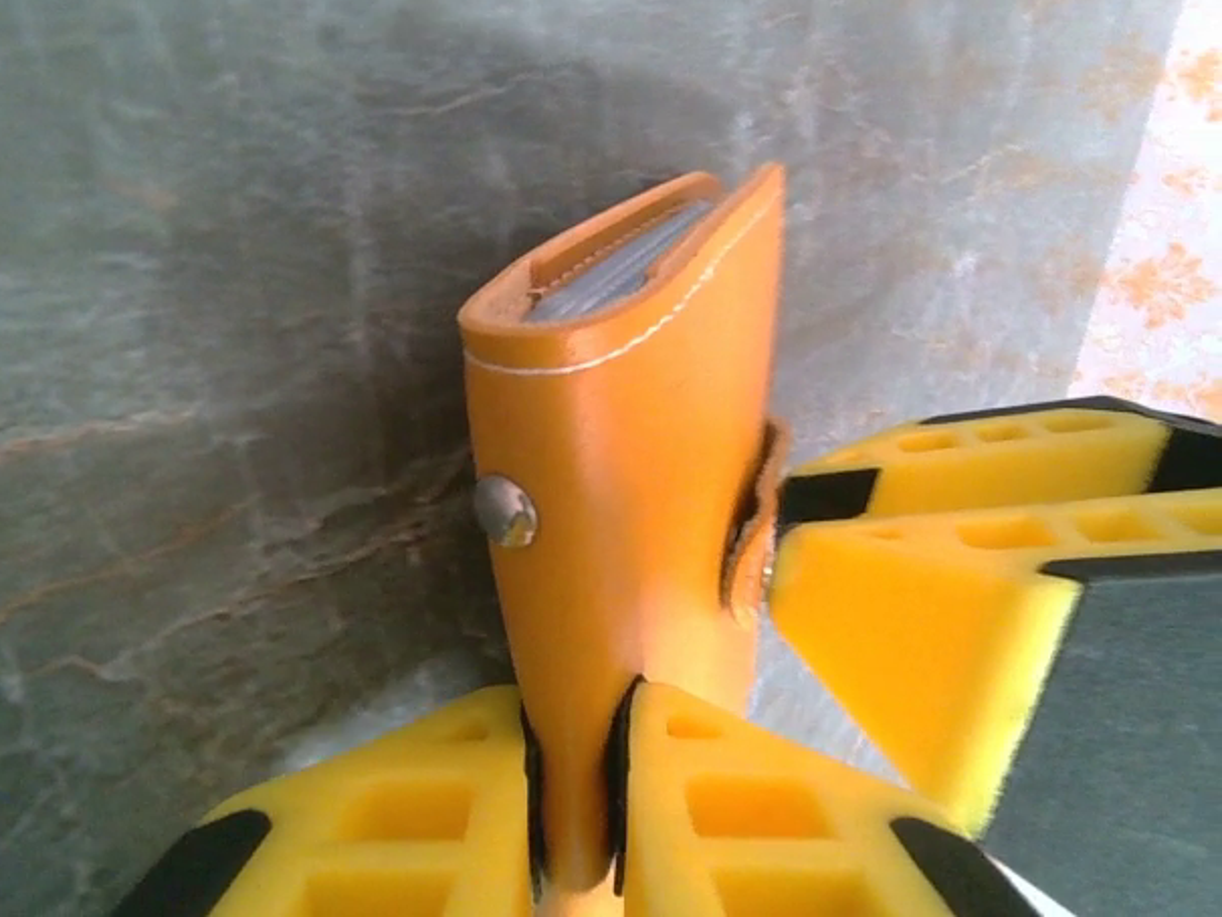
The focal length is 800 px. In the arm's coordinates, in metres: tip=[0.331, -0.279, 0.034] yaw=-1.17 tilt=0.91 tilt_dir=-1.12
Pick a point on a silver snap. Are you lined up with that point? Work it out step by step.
Silver snap: pixel (501, 503)
Where the gripper would land, going straight down: (447, 655)
Gap right in the picture ~ -0.012 m (measured parallel to the ground, though from here the point appears right of the landing spot)
Gap up in the picture ~ 0.036 m
Picture right, in the arm's axes = (cos(yaw), sin(yaw)) = (cos(-1.17), sin(-1.17)) = (0.390, -0.921)
Picture up, in the arm's axes = (-sin(yaw), cos(yaw)) = (0.921, 0.390)
Move = gap right * picture right + gap up * picture up = -0.012 * (0.390, -0.921) + 0.036 * (0.921, 0.390) = (0.028, 0.025) m
Target = tip + move = (0.331, -0.279) + (0.028, 0.025) = (0.359, -0.254) m
Distance to move = sqrt(0.028**2 + 0.025**2) = 0.038 m
Lined up (within 0.02 m)? 0.038 >= 0.02, so no
